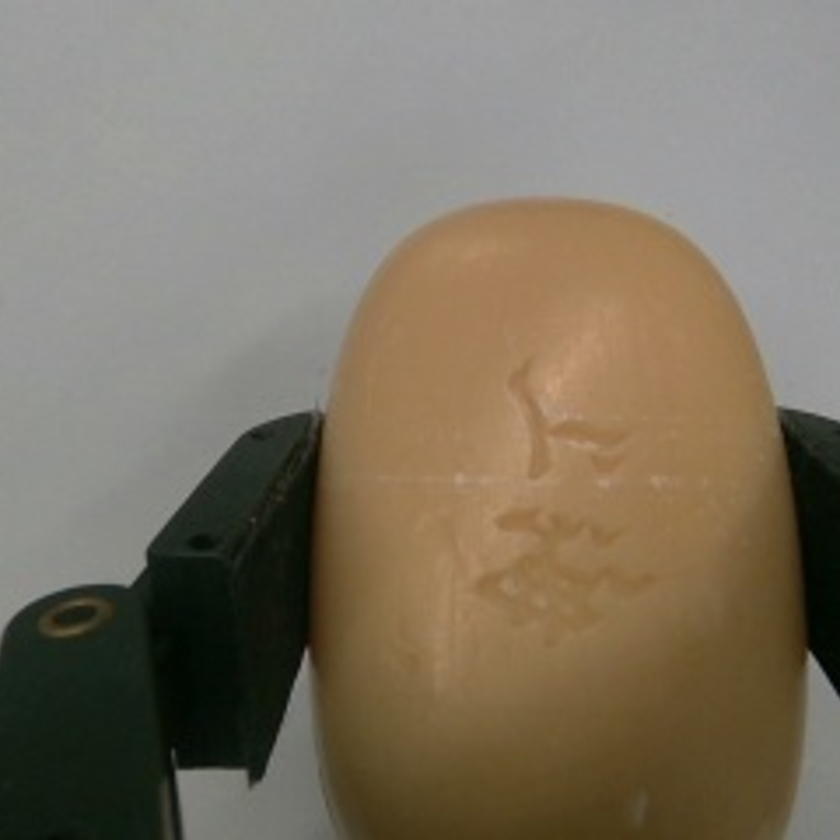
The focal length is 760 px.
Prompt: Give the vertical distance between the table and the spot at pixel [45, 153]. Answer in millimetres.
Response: About 0 millimeters.

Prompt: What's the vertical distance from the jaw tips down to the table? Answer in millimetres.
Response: About 42 millimeters.

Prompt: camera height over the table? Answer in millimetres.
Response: About 149 millimeters.

